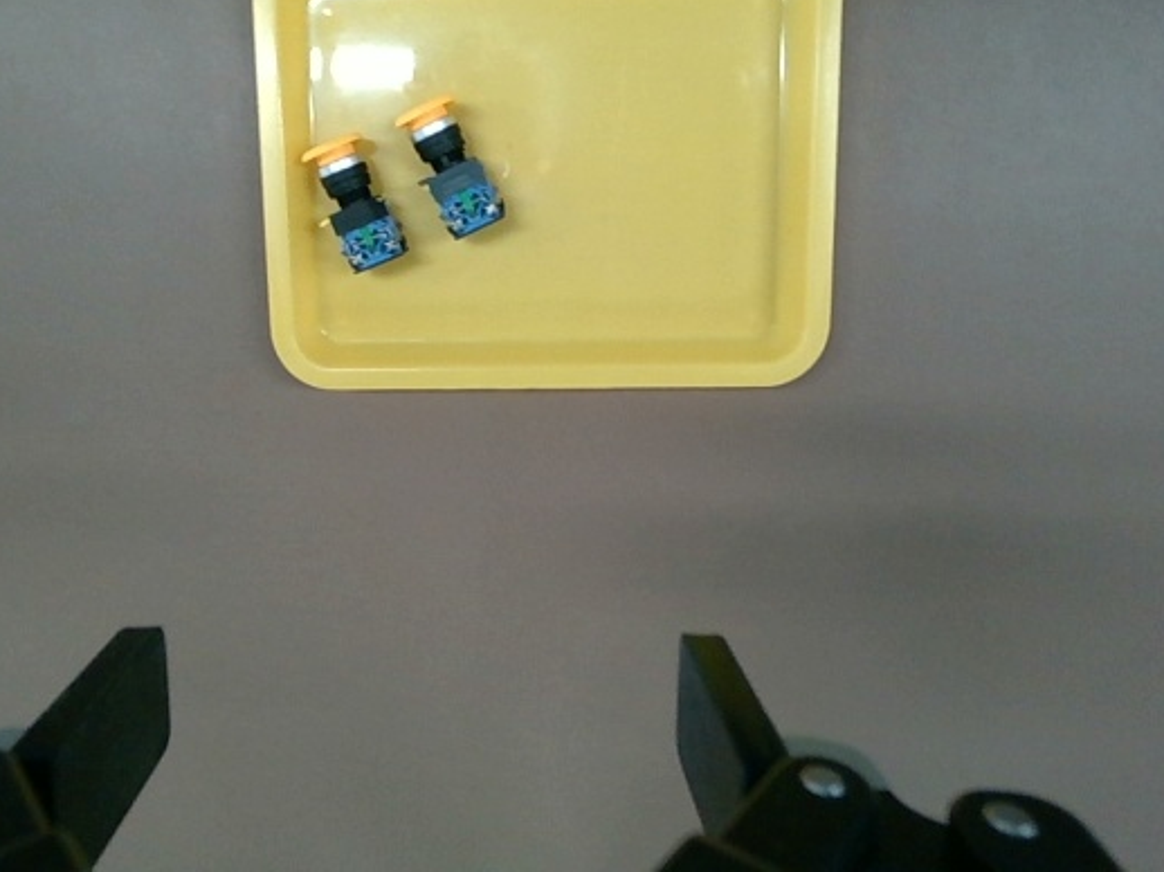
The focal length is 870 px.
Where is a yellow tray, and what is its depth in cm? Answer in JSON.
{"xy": [641, 73], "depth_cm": 52.0}
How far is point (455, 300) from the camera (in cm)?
54.9
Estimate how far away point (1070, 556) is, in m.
0.546
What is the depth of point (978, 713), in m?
0.565
